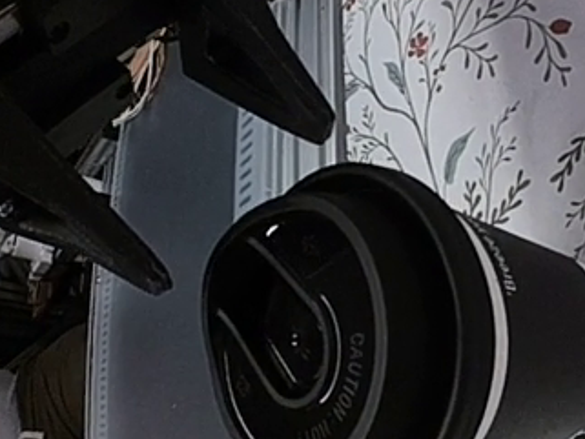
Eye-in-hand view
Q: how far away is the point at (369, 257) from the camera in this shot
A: 124 mm
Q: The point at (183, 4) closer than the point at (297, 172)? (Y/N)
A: Y
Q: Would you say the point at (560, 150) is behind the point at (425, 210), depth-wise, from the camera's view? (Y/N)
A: Y
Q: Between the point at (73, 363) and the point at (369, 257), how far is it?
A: 919 mm
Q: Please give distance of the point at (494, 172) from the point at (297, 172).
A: 167 mm
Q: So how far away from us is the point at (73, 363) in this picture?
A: 937 mm
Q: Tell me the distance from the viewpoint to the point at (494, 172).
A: 260 mm
